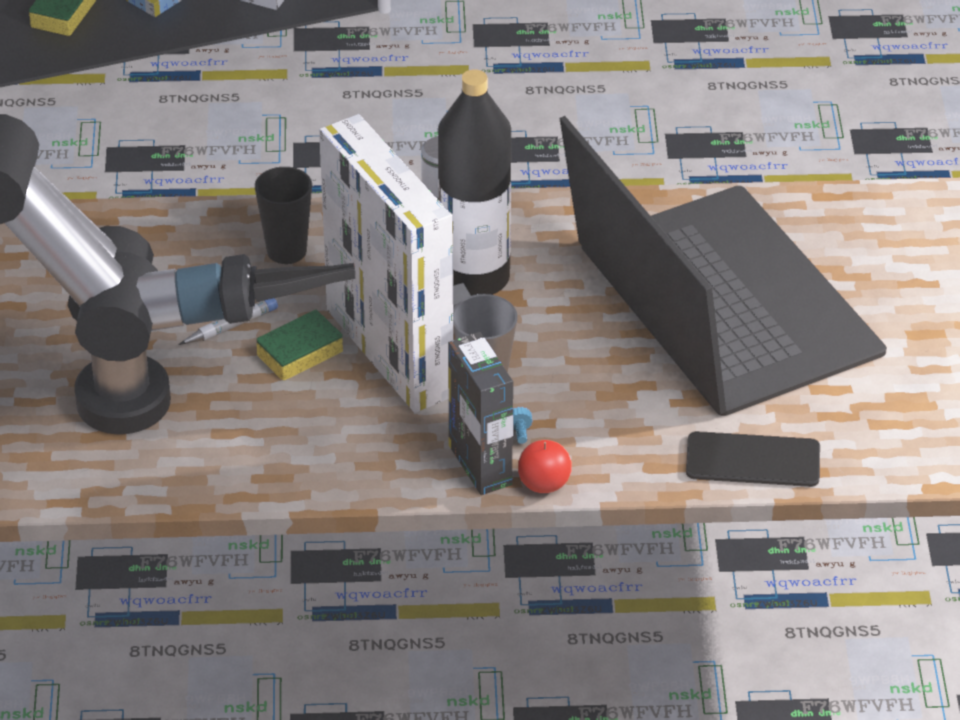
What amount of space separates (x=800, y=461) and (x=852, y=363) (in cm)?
17.9

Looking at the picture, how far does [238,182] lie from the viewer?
5.176 meters

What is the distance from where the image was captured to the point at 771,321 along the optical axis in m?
3.954

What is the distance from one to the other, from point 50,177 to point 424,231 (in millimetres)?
1643

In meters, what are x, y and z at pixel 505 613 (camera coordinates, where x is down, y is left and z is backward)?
(0.351, -0.035, -4.510)

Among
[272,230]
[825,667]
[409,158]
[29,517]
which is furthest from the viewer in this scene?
[409,158]

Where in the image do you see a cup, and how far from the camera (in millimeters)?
[284, 212], 3978 millimeters

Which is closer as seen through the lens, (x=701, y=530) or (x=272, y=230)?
(x=272, y=230)

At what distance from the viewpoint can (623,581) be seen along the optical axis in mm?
4553

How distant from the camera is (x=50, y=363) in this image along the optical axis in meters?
3.919

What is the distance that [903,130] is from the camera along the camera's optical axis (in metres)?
5.271

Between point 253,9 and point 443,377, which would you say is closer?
point 443,377

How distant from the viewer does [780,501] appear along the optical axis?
147.72 inches

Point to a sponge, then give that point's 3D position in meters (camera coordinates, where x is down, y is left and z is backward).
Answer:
(299, 345), at (-0.017, 0.216, -3.899)

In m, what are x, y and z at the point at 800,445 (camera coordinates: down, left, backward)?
(0.100, -0.375, -3.807)

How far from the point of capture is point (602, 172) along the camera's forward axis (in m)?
3.849

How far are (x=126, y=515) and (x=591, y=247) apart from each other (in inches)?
27.31

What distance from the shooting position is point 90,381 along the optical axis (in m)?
3.846

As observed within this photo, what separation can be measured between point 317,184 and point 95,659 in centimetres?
103.5
